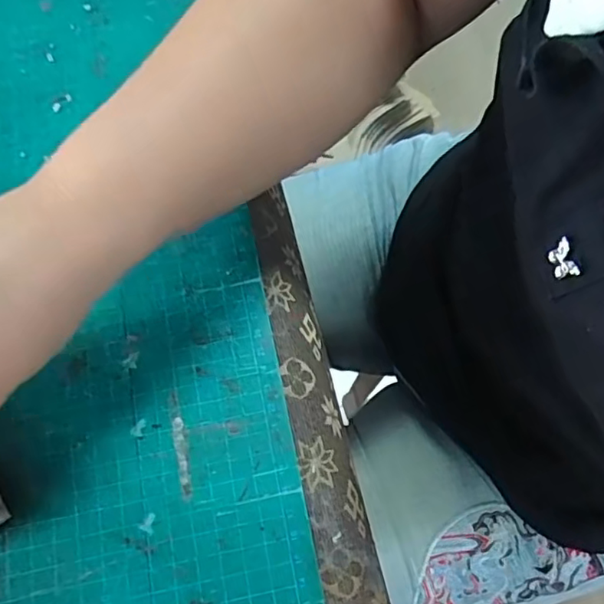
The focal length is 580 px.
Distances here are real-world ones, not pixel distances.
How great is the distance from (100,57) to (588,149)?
28.9 cm

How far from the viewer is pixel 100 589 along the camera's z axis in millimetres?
239

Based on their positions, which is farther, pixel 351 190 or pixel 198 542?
pixel 351 190

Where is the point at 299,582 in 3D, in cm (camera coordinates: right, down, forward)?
(-0.1, 12.0, 23.8)

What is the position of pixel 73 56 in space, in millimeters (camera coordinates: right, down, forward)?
(-134, -143, 374)

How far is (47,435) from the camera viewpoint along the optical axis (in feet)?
0.89

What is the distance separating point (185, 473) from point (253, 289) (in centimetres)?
9.8

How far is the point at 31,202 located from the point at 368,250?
29.5 cm

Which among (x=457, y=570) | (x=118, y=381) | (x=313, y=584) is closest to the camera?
(x=313, y=584)

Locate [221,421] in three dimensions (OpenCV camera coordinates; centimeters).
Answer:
(-3.8, 5.7, 27.2)

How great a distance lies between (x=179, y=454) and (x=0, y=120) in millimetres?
225

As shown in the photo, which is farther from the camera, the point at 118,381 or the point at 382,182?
the point at 382,182

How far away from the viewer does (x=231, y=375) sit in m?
0.28

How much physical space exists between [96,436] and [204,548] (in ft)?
0.24

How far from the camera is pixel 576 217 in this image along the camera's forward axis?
0.699ft

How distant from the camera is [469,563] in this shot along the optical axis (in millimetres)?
377

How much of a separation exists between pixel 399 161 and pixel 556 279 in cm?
30.4

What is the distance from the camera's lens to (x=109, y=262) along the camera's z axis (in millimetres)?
228

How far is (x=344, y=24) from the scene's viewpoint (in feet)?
0.89

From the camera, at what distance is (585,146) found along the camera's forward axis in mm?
202

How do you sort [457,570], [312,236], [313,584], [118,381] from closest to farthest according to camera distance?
1. [313,584]
2. [118,381]
3. [457,570]
4. [312,236]

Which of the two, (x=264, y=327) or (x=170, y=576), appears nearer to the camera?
(x=170, y=576)

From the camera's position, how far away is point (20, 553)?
24.8 cm
